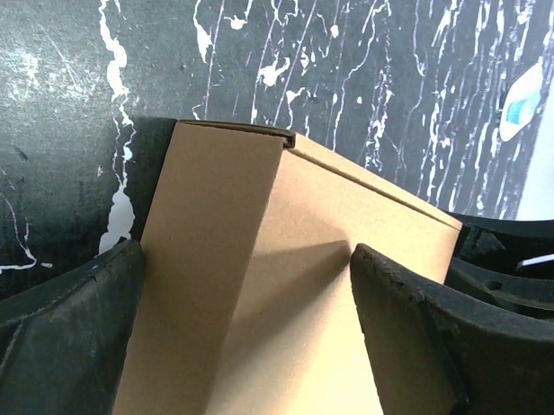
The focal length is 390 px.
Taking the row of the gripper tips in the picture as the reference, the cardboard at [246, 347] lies below it.
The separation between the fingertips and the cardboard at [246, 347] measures 3.8cm.
